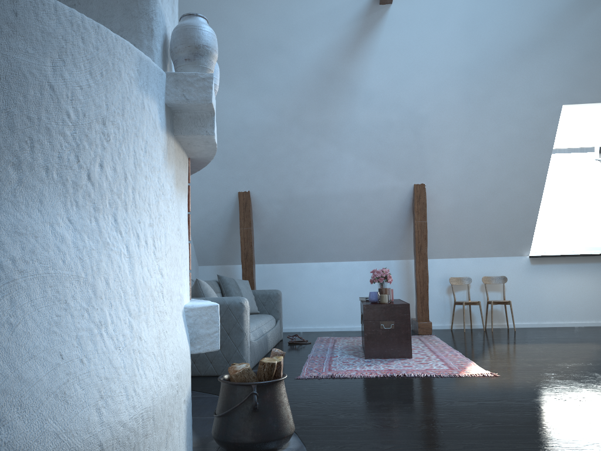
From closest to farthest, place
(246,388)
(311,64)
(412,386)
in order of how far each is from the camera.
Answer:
(246,388) < (412,386) < (311,64)

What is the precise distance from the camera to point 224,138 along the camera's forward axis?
6.25m

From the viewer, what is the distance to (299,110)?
5996 mm

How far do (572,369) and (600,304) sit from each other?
3479mm

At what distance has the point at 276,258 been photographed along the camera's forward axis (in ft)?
23.9

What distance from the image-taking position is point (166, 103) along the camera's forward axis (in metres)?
2.08

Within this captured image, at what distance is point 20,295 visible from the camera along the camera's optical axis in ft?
4.05

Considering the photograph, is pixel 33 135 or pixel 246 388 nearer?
pixel 33 135

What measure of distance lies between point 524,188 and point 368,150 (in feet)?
6.60

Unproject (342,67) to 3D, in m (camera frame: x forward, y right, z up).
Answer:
(5.69, 0.46, 1.73)

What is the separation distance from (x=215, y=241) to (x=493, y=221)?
370 cm

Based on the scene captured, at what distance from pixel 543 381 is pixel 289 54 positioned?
13.1 feet

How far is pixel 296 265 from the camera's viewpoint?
288 inches

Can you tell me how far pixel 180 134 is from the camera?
2191 millimetres

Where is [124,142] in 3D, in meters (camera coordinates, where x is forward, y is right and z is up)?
(1.76, -0.59, 0.28)

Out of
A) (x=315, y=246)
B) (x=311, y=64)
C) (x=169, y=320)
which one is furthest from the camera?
(x=315, y=246)

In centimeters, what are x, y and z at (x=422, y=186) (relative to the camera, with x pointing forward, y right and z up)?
(647, 152, 49)

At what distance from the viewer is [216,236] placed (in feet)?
23.3

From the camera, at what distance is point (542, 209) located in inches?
871

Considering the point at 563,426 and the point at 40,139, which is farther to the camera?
the point at 563,426

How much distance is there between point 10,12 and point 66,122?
314mm

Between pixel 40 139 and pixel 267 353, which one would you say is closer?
pixel 40 139

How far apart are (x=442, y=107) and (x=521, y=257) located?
99.4 inches
